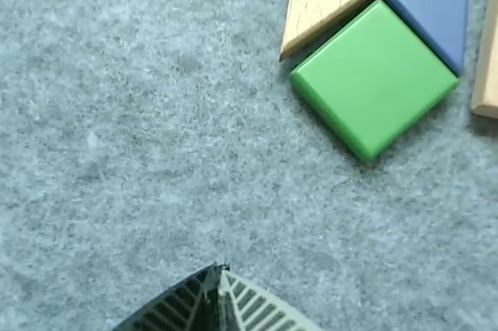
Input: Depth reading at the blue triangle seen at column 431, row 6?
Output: 12.8 cm
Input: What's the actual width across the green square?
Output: 3.6 cm
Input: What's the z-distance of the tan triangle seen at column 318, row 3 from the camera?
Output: 13.0 cm
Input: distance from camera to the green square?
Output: 12.7 cm
